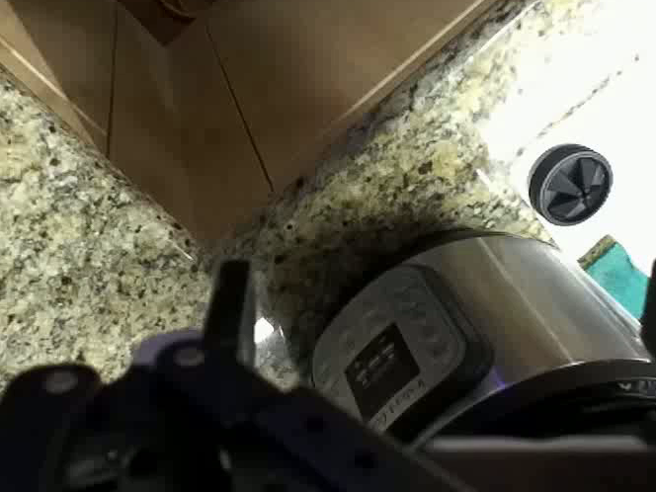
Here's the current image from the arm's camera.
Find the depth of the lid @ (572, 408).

Roughly 36.1 cm

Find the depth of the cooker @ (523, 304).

Roughly 41.9 cm

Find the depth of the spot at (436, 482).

Roughly 8.1 cm

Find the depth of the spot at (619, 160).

Roughly 72.7 cm

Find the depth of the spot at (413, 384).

Roughly 38.9 cm

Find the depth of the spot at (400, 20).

Roughly 63.2 cm

